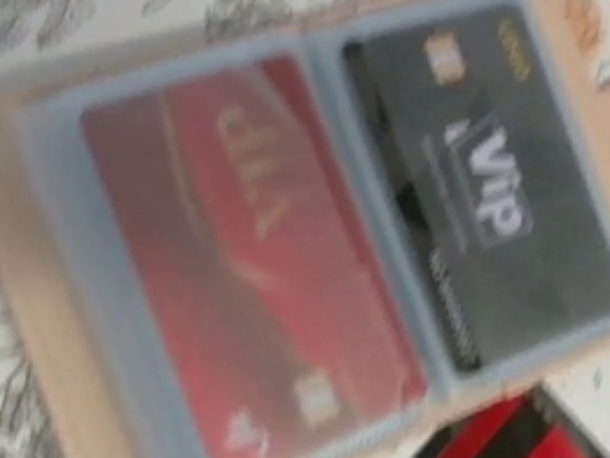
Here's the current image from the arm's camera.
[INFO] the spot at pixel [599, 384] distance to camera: 26.1cm
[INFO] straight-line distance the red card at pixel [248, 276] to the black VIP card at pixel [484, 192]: 6.7cm
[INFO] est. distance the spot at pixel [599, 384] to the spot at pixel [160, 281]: 12.0cm
